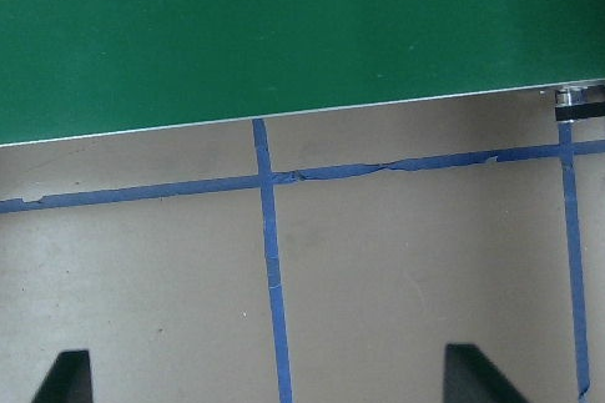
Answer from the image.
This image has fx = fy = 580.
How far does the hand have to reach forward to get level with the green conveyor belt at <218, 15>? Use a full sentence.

Measured along the approach axis, the fingertips are short of the green conveyor belt at <218, 15> by 0.238 m.

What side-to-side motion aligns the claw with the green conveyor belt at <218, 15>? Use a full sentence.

The off-center distance of the green conveyor belt at <218, 15> from the gripper centerline is 0.014 m to the left.

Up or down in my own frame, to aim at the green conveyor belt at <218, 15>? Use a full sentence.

Aiming the end effector at the green conveyor belt at <218, 15> requires, in the camera image, a move up.

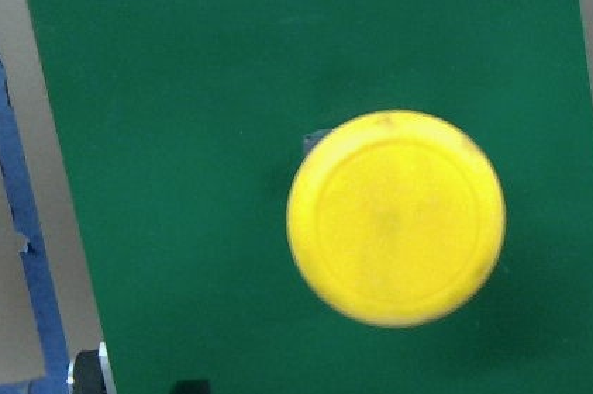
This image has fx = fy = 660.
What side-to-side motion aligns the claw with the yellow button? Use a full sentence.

The off-center distance of the yellow button from the gripper centerline is 0.003 m to the left.

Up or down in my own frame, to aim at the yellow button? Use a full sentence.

Aiming the end effector at the yellow button requires, in the camera image, a move up.

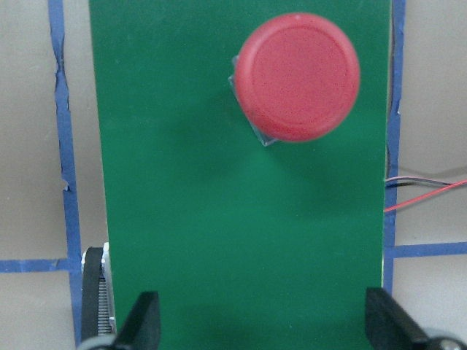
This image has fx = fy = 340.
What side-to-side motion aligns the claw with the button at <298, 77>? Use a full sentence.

The off-center distance of the button at <298, 77> from the gripper centerline is 0.011 m to the right.

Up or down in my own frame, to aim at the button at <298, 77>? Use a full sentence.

Aiming the end effector at the button at <298, 77> requires, in the camera image, a move up.

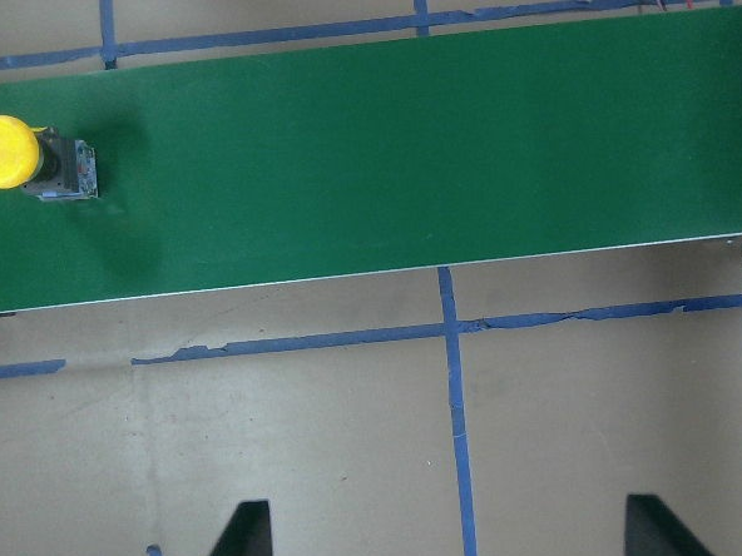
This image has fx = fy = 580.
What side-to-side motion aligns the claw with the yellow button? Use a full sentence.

The off-center distance of the yellow button from the gripper centerline is 0.217 m to the left.

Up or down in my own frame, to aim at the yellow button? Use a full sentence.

Aiming the end effector at the yellow button requires, in the camera image, a move up.

